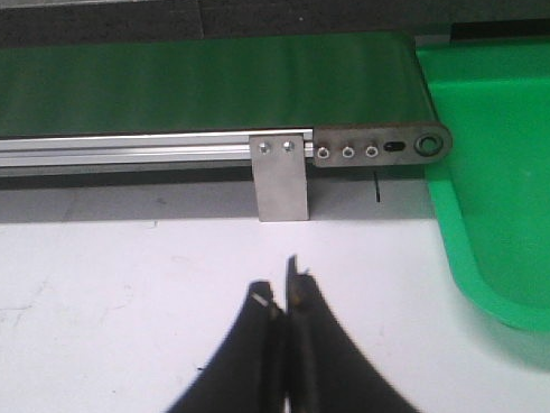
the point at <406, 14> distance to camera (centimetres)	47.2
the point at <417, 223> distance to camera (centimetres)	35.9
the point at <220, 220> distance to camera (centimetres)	37.7
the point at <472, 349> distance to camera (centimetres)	28.5
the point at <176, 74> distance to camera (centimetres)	40.1
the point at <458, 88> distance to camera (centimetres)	49.8
